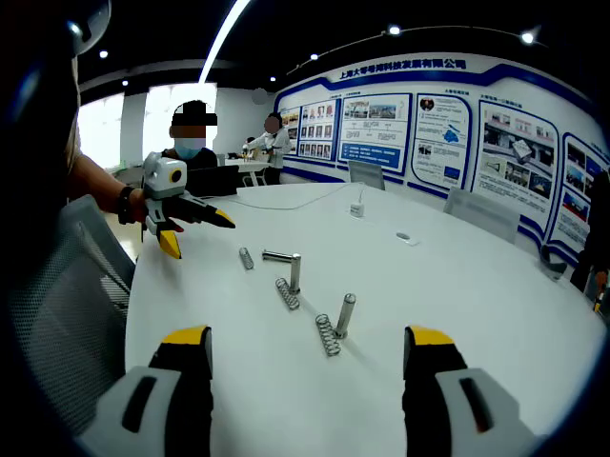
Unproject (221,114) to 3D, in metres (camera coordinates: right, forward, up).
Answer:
(-1.873, 3.471, 2.613)

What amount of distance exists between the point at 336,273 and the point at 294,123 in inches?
158.51

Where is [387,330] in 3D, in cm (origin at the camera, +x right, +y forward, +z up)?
(9.4, 20.8, -11.4)

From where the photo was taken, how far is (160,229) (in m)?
0.205

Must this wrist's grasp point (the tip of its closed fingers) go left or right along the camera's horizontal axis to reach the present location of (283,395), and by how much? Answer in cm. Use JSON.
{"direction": "left", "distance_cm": 2.5}

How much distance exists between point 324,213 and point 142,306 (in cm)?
51.4

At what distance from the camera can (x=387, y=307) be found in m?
0.246

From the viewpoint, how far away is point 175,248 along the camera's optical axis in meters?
0.199

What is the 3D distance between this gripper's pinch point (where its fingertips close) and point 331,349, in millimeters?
75

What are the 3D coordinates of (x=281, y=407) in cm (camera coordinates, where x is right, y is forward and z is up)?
(-2.2, 12.1, -14.2)

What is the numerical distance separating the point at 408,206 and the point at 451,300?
26.72 inches

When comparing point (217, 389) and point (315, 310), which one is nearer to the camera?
point (217, 389)

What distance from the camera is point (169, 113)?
2.683 metres

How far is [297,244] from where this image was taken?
0.402 meters

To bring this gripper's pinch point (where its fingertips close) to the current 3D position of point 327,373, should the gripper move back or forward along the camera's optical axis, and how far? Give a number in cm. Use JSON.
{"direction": "forward", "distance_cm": 3.1}

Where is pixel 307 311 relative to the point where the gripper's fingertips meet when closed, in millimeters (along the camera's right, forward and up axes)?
(-5, 109, -32)

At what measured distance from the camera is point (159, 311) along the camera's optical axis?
0.622 feet

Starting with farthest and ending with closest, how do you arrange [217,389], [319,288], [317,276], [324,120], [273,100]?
[273,100] > [324,120] > [317,276] > [319,288] > [217,389]

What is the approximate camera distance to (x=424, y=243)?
0.464 meters

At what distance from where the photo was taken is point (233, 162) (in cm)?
222.3

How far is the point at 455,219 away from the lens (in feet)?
2.476

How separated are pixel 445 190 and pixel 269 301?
2.141 m

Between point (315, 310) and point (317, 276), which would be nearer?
point (315, 310)

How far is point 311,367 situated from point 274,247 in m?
0.251

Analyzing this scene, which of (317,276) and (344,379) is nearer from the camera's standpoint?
(344,379)

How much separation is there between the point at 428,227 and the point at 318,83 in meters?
3.447

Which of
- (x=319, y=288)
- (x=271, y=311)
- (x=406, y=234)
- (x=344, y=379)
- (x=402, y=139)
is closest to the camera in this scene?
(x=344, y=379)
